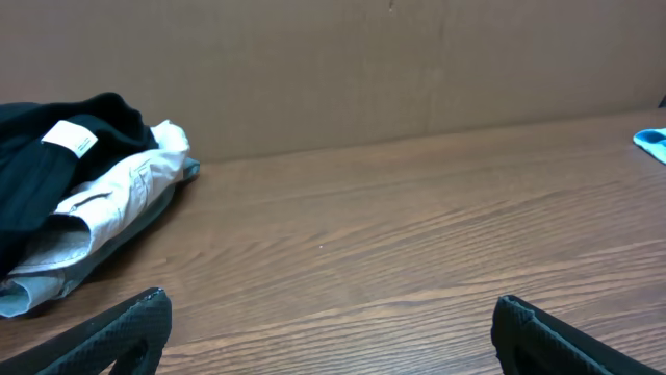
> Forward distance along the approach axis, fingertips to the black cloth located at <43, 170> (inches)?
Counting only the direction the gripper points, the black cloth located at <43, 170> is ahead of the jaw tips by 7.2 in.
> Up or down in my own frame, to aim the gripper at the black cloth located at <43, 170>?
In the end effector's frame, the vertical direction toward the black cloth located at <43, 170> is down.
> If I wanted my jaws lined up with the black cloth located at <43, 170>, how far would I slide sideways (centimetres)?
To be in line with the black cloth located at <43, 170>, the fingertips should slide 24.1 cm to the left.
